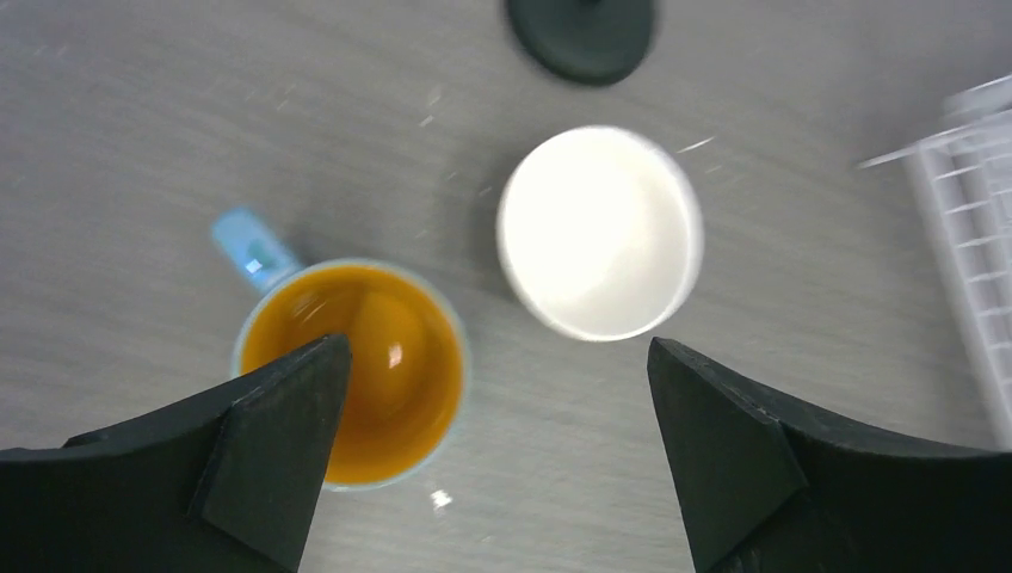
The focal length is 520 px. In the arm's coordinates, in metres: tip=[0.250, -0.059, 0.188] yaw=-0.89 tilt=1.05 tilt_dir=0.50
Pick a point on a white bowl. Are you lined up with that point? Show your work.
White bowl: pixel (599, 227)
Where the gripper would land if it went straight down: (448, 356)
Offset right in the picture ≈ 0.115 m
Offset up in the picture ≈ 0.085 m
Picture right, in the arm's axes = (cos(yaw), sin(yaw)) = (cos(-0.89), sin(-0.89)) = (0.629, -0.777)
Picture up, in the arm's axes = (-sin(yaw), cos(yaw)) = (0.777, 0.629)
Move = offset right · picture right + offset up · picture up = 0.115 · (0.629, -0.777) + 0.085 · (0.777, 0.629) = (0.138, -0.036) m
Target = tip + move = (0.250, -0.059) + (0.138, -0.036) = (0.388, -0.095) m
Distance to move = √(0.138² + (-0.036)²) = 0.143 m
Lined up (within 0.02 m)? 0.143 ≥ 0.02, so no
